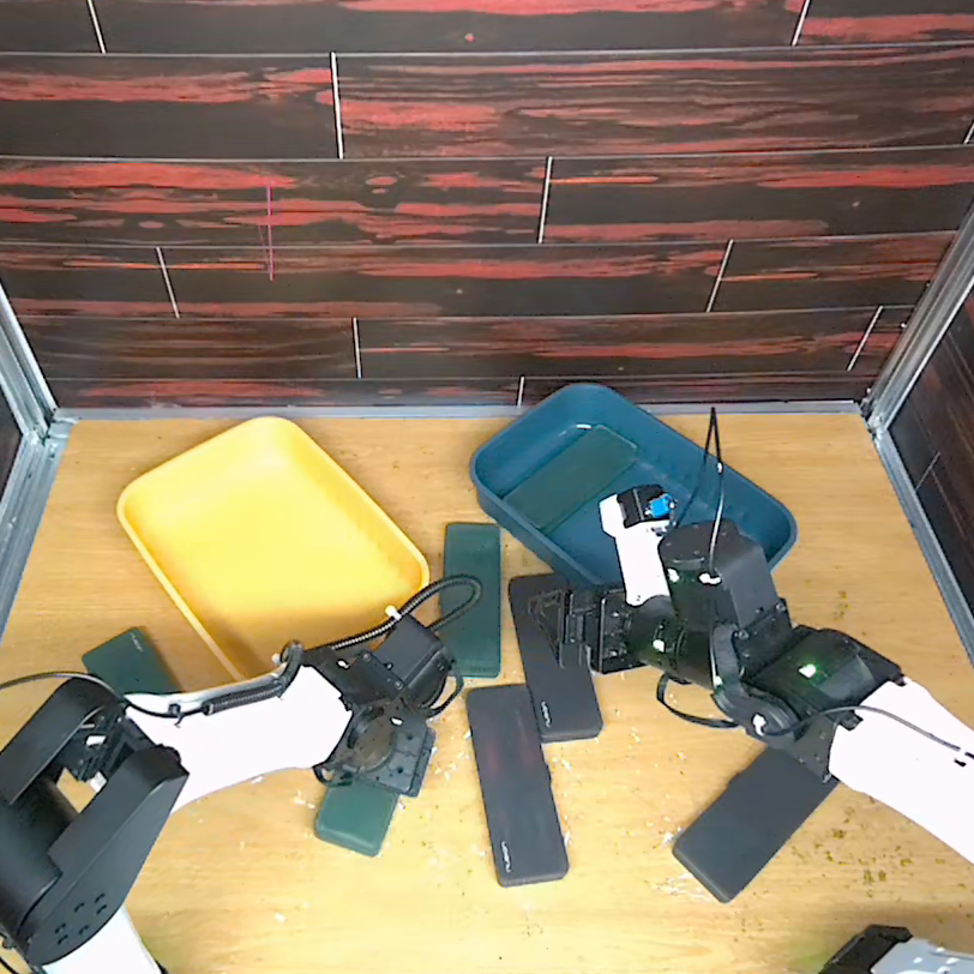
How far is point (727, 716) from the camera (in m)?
0.58
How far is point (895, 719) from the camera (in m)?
0.51
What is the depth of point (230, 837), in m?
0.86
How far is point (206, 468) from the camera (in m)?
1.10
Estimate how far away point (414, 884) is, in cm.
84.8
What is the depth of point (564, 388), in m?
1.15
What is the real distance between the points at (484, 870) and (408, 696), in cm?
23.6
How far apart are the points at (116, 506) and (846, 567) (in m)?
0.88
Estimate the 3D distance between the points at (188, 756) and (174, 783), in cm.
3.1
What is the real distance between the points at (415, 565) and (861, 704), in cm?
52.5
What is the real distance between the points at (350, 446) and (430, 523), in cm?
17.2
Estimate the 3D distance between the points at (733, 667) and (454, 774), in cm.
39.7
